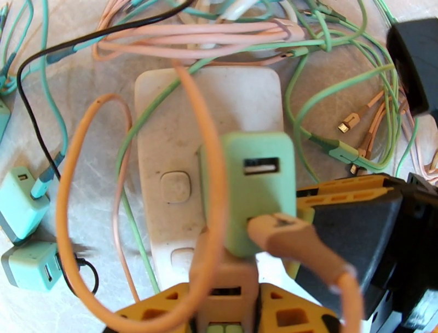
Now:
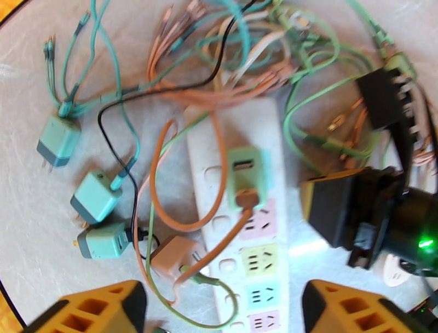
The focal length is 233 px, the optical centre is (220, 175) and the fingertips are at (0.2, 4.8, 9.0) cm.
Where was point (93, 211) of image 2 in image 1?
[14, 224]
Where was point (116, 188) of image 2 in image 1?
[39, 194]
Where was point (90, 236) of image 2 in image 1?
[13, 260]
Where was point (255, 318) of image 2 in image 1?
out of view
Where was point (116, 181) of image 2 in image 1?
[37, 185]
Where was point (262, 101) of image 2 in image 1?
[261, 71]
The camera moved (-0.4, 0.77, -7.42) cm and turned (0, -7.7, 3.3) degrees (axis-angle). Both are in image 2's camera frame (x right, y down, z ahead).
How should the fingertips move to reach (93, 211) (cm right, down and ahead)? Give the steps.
In image 1: (14, 224)
Lens distortion: too large to triangulate
Depth ≈ 19.8 cm
Right of the camera ≈ -12.3 cm
Down from the camera ≈ 3.5 cm
Offset = (right, down, depth) - fingertips = (-12.3, 3.5, 19.8) - (0.2, 4.8, 9.0) = (-12.5, -1.3, 10.8) cm
Between the fingers? no
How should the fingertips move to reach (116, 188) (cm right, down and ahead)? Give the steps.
In image 1: (39, 194)
Lens distortion: too large to triangulate
Depth ≈ 20.7 cm
Right of the camera ≈ -10.1 cm
Down from the camera ≈ 1.2 cm
Offset = (right, down, depth) - fingertips = (-10.1, 1.2, 20.7) - (0.2, 4.8, 9.0) = (-10.3, -3.6, 11.7) cm
Between the fingers? no
